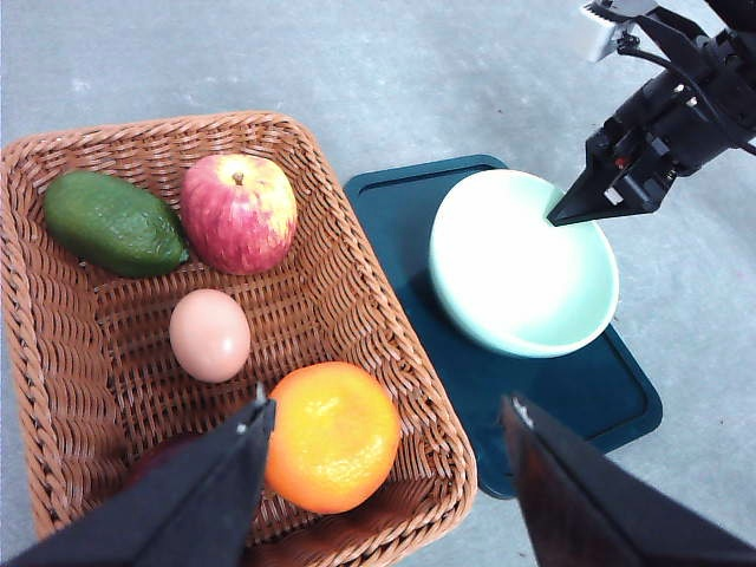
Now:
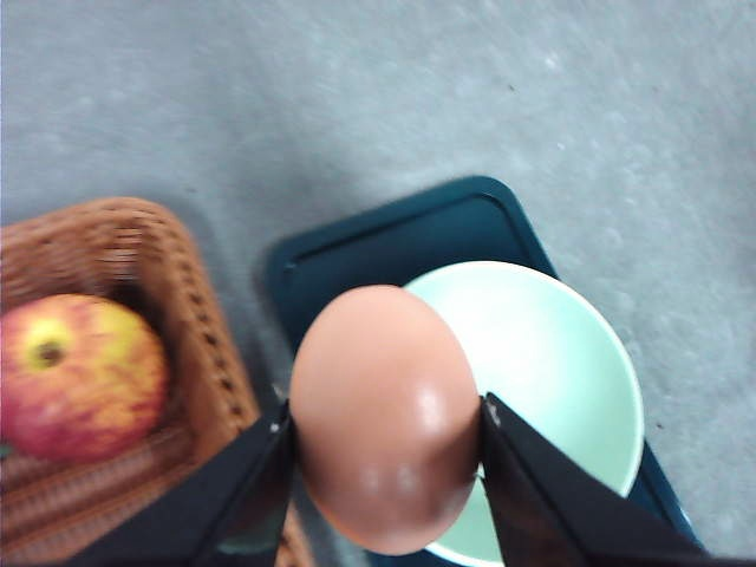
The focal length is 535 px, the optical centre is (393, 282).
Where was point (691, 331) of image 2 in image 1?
[632, 260]
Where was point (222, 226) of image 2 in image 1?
hidden
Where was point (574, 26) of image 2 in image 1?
[539, 78]
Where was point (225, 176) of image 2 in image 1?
hidden
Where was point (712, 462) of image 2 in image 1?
[654, 340]
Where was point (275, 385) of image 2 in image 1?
hidden
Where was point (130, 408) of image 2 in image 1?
[283, 224]
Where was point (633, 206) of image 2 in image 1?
hidden
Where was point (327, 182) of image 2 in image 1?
[380, 146]
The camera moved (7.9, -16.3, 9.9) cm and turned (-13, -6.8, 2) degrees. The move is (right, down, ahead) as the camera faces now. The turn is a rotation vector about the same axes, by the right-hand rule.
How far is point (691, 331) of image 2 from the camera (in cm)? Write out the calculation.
In image 1: (632, 260)
Lens distortion: small
With the camera's turn undone = (632, 260) rotated by (13, 6.8, -2) degrees = (721, 119)
Shift in y = 119 - 331 = -212 px
Pixels from centre = 119 - 282 = -163 px
Depth = (focal length * move down - pixels from centre * move ahead) / shift = (535 * (-16.3) - (-163) * 9.9) / (-212) = (-8720.5 - (-1613.7)) / (-212) = -7106.8 / (-212) = 33.5 cm
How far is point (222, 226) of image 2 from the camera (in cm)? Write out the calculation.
In image 1: hidden, so can't triangulate
Depth ~ 32.3 cm
